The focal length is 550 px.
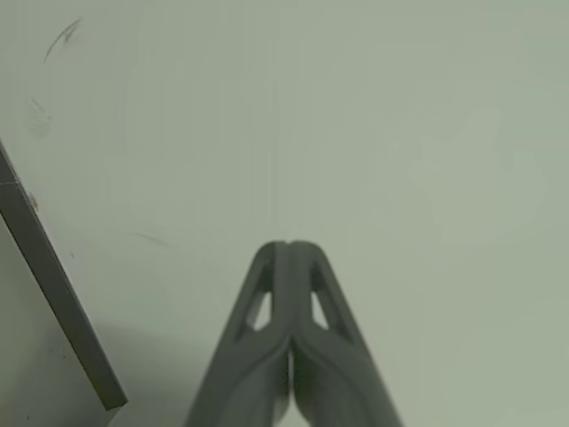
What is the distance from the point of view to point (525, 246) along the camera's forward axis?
61.1 centimetres

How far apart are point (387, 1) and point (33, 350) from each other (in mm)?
611

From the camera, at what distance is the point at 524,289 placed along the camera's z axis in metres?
0.645

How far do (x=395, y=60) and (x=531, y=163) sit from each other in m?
0.177

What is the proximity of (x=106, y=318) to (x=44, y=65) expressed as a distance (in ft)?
1.202

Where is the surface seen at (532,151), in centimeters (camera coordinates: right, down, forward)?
(24.9, -6.2, 54.3)

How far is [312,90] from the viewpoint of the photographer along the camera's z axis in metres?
0.542

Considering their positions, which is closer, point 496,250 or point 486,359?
point 496,250

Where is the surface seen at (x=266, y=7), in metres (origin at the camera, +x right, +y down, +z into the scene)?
(-0.016, -0.189, 0.500)

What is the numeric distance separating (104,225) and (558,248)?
0.527 metres

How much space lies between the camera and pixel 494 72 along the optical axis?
0.504m

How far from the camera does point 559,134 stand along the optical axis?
52.8cm

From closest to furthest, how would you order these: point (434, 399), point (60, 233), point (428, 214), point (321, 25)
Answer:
point (321, 25) < point (428, 214) < point (60, 233) < point (434, 399)

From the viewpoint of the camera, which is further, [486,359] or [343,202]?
[486,359]

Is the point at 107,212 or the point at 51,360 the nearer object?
the point at 107,212

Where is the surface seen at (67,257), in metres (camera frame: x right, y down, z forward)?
(-0.278, 0.058, 0.723)

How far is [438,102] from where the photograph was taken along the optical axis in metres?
0.530

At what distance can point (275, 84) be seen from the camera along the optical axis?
0.543 metres

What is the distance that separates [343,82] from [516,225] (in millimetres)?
249

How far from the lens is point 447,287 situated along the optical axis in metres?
0.662

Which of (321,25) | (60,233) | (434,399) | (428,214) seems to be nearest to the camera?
(321,25)

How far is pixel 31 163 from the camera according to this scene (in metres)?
0.641

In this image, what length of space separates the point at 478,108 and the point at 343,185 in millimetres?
160
